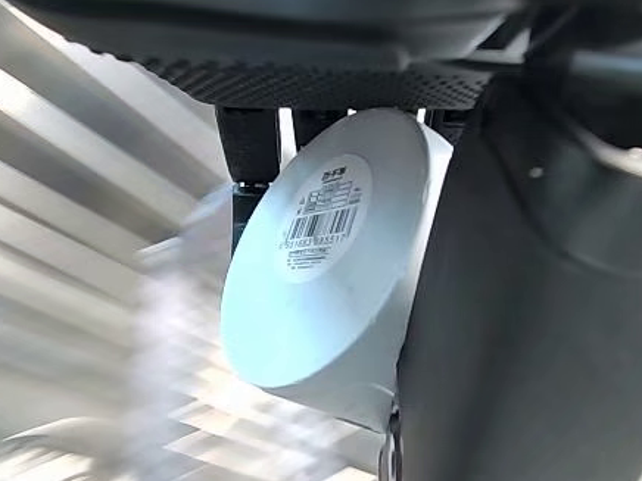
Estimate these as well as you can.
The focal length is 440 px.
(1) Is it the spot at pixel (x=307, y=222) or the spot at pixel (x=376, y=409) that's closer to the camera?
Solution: spot at pixel (x=376, y=409)
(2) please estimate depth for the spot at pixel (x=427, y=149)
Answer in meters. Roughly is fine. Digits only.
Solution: 0.08
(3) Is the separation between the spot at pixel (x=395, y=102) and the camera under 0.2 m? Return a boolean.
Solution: true
